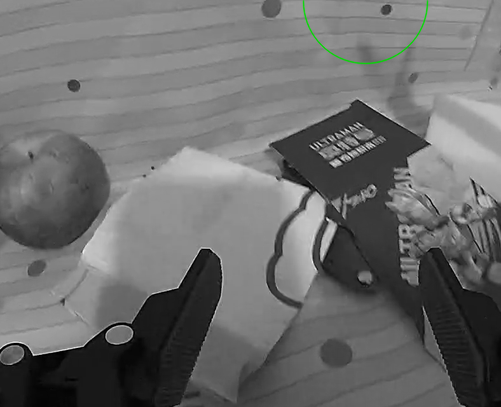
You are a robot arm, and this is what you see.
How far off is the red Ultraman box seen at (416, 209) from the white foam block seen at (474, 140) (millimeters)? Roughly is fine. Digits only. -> 83
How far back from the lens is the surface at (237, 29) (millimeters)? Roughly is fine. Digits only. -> 239
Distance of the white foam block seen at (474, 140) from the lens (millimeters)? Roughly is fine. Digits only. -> 234
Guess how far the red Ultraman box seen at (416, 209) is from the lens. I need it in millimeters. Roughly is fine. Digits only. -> 202
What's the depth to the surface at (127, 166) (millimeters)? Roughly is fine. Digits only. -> 282
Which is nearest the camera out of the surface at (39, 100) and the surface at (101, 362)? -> surface at (101, 362)
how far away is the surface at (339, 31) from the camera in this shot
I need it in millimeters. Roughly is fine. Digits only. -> 264
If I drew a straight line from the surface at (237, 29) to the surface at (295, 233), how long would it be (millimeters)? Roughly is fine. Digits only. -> 137
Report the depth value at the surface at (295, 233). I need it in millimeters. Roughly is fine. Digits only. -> 210
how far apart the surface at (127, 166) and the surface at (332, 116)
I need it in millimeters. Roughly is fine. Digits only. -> 158
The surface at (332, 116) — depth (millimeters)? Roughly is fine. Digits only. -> 282
